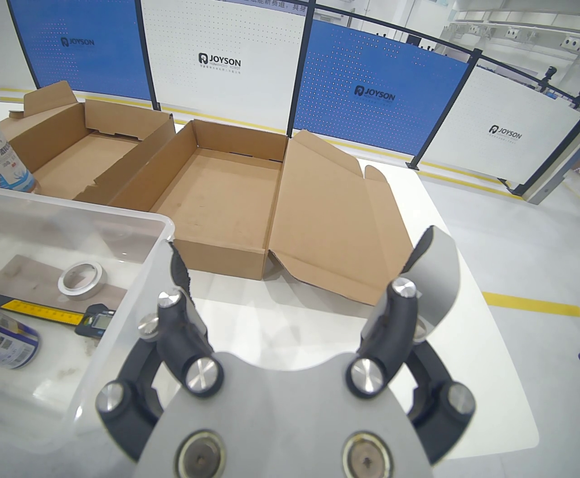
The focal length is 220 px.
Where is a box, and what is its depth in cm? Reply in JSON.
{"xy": [240, 194], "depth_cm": 41.7}
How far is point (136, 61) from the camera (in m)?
1.975
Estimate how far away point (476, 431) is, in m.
0.221
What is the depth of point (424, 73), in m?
1.822
